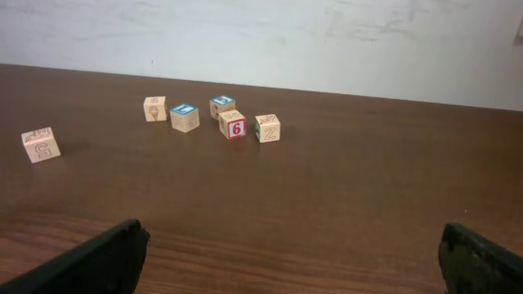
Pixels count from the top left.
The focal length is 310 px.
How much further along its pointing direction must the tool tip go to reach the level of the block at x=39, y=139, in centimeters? 26.2 cm
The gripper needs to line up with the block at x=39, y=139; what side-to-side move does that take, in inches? 12.3 in left
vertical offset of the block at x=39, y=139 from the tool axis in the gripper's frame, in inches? 4.1 in down
